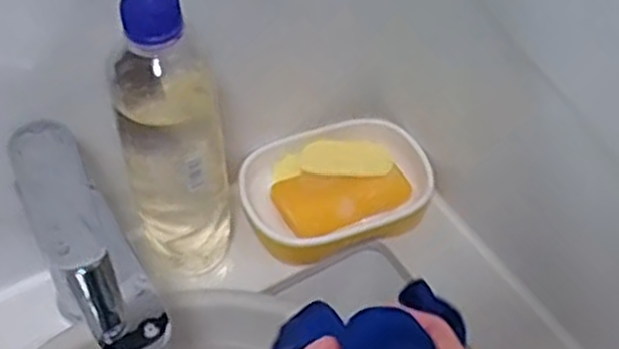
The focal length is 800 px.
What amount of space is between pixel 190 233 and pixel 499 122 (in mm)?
222

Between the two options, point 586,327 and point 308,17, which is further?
point 308,17

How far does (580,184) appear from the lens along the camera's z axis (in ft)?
1.59

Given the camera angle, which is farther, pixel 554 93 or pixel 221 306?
pixel 221 306

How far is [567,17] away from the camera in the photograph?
1.450 feet

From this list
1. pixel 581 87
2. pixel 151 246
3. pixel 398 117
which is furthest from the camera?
pixel 398 117

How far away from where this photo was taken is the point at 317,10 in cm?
62.2

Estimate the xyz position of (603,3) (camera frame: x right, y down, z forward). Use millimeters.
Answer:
(155, -90, 416)

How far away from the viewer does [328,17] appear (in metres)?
0.62

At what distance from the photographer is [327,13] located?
2.036ft

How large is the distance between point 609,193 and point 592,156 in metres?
0.02

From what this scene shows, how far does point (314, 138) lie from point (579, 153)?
234 millimetres

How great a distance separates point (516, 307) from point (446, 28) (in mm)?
215

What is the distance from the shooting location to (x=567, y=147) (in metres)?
0.48

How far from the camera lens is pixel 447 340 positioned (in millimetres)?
391

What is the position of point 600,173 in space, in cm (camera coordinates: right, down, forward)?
(17.3, 0.0, 46.8)

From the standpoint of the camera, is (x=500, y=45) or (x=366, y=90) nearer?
(x=500, y=45)

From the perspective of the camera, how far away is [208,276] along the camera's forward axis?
0.62m

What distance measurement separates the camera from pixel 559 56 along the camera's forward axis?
0.46 meters

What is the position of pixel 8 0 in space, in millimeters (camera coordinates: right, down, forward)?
(-167, -96, 449)

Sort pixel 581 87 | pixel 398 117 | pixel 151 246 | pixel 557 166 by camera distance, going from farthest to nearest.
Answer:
pixel 398 117, pixel 151 246, pixel 557 166, pixel 581 87

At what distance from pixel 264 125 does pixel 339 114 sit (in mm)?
65

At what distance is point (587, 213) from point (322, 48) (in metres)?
0.25
